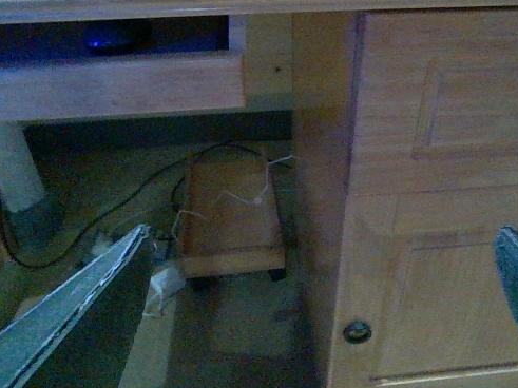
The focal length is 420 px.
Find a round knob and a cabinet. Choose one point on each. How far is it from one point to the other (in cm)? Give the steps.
Round knob: pixel (357, 330), depth ≈ 58.9 cm
Cabinet: pixel (455, 207), depth ≈ 47.1 cm
Gap across the image ≈ 21.1 cm
Depth gap = 58.9 − 47.1 = 11.8 cm
Straight-line distance = √(gap across the image² + depth gap²) = √(21.1² + 11.8²) = 24.2 cm
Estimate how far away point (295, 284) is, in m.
1.121
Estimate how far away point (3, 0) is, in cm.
30.4
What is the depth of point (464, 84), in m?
0.385
